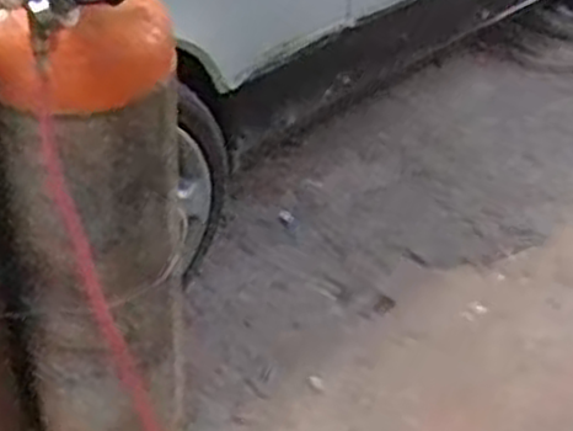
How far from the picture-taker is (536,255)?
2.28 metres

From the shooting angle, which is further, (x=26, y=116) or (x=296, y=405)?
(x=296, y=405)

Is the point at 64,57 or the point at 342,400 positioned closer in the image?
the point at 64,57

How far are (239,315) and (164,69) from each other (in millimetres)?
820

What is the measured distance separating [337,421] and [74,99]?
975 millimetres

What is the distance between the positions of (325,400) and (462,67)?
3.939 ft

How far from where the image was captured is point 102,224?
130.3cm

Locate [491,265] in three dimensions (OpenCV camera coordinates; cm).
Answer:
(47.5, 11.5, 228.4)

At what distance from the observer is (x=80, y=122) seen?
1229mm

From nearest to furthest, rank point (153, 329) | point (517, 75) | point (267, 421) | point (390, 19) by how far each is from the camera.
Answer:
point (153, 329)
point (267, 421)
point (390, 19)
point (517, 75)

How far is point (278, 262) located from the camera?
215.7 cm

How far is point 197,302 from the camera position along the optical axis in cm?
198.2

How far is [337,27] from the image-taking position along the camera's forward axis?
2.12 metres

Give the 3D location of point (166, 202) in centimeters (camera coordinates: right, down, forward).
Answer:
(-16.9, -1.8, 138.6)

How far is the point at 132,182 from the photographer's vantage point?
1311mm

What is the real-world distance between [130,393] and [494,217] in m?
1.16

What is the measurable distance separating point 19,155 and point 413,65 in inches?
56.10

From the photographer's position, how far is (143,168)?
4.334 ft

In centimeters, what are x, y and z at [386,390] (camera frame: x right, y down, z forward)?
(20.3, 35.4, 200.2)

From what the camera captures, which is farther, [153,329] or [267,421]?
[267,421]

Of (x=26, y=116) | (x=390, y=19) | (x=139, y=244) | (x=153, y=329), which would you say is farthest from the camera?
(x=390, y=19)

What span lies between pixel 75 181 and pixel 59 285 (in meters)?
0.20

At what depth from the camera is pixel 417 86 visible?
2.53m
